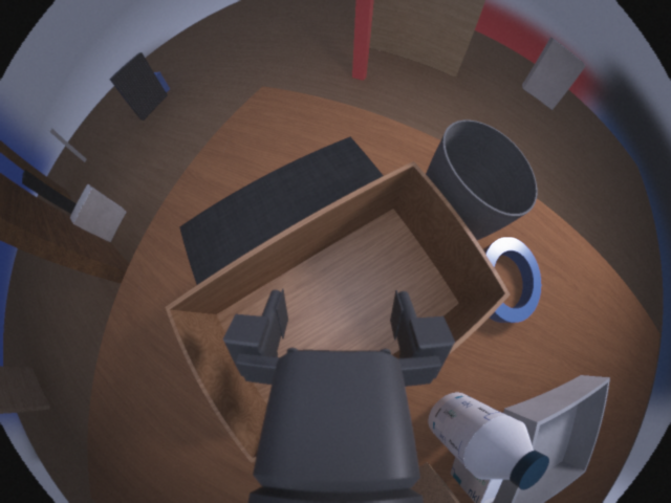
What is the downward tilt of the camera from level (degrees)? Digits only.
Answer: 74
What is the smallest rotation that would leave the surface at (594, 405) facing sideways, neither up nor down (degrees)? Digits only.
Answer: 0
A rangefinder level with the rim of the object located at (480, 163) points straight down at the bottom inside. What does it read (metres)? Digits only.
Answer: 0.10
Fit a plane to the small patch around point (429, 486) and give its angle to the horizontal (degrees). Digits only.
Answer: 90
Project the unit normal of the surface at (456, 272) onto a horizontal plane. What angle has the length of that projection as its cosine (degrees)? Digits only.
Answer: 0
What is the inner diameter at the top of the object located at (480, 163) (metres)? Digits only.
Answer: 0.11
